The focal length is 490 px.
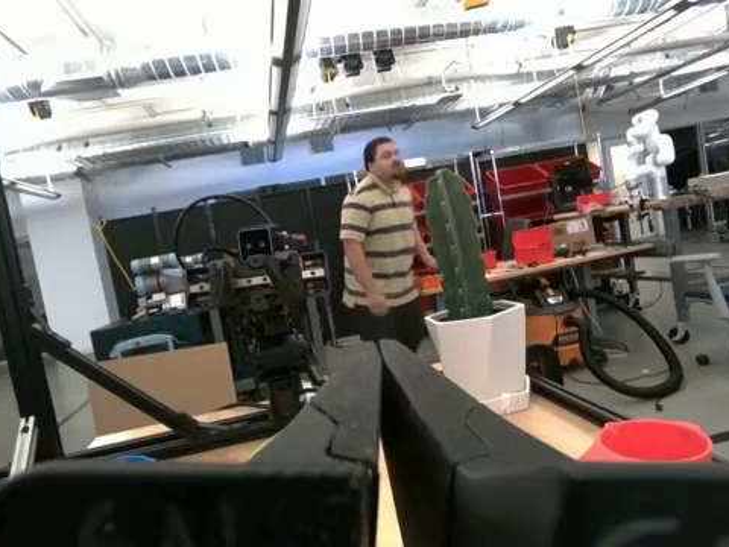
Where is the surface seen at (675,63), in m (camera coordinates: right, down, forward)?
(3.006, -2.045, 4.989)

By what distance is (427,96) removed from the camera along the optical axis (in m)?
4.649

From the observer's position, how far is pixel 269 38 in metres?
3.437

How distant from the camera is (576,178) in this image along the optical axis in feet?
14.196

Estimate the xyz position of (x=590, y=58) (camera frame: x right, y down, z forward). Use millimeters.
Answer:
(2077, -1990, 4697)

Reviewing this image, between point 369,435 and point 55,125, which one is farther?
point 55,125

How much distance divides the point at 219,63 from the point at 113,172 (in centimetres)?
170.8

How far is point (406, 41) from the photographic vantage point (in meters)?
3.658

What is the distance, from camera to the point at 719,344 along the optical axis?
11.323 ft

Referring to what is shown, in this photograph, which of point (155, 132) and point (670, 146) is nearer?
point (670, 146)

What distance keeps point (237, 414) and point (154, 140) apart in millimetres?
3988

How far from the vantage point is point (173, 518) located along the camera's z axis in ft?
0.113

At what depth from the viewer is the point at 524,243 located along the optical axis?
3644 mm

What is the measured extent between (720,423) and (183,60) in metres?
3.831

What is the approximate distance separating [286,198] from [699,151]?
4.171 meters

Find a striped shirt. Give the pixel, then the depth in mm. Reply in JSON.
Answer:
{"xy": [381, 243], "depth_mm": 2606}

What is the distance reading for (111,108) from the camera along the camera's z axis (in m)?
3.913
